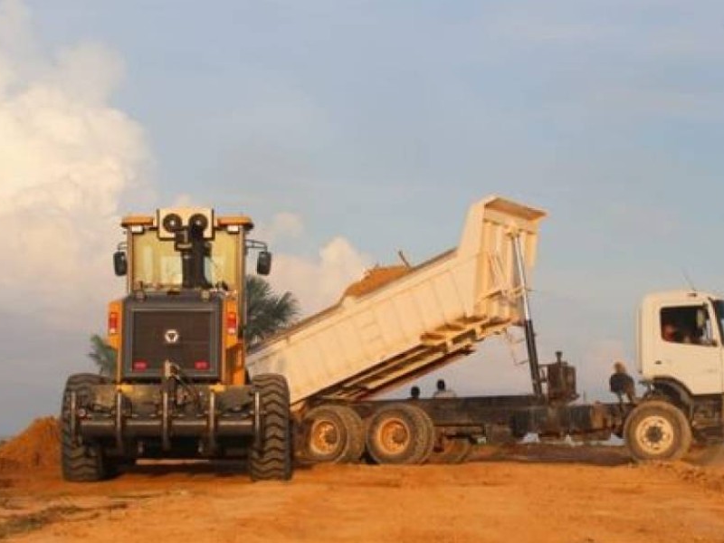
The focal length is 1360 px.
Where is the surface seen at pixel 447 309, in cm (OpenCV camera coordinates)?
(145, 64, 2307)

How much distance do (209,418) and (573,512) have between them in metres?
5.39

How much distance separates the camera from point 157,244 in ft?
64.2

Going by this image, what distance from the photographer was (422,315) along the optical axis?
23.2 meters

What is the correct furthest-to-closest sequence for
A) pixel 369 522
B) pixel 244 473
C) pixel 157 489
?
pixel 244 473
pixel 157 489
pixel 369 522

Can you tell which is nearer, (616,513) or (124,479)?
(616,513)

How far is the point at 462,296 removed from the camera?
23.0m

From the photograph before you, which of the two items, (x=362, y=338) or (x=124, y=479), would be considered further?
(x=362, y=338)

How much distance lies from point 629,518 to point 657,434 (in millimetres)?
10165

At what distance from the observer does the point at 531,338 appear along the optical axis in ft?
78.5

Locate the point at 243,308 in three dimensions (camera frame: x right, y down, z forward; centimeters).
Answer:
(-168, 52, 1937)

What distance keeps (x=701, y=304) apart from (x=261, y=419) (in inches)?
377

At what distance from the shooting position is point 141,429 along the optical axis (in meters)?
17.3

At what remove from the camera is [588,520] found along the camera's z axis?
12884 mm

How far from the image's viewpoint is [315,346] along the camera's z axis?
23.6 metres

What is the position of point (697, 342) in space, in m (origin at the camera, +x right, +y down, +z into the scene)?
(5.83, 1.24, 23.57)

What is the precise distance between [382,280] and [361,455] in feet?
10.4

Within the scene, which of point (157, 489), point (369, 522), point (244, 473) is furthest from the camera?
point (244, 473)

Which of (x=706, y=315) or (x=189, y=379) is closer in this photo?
(x=189, y=379)

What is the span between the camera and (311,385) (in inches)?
939

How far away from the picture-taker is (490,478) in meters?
20.1

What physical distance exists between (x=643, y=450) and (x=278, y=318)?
1196 cm

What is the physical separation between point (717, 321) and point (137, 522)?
14016 mm
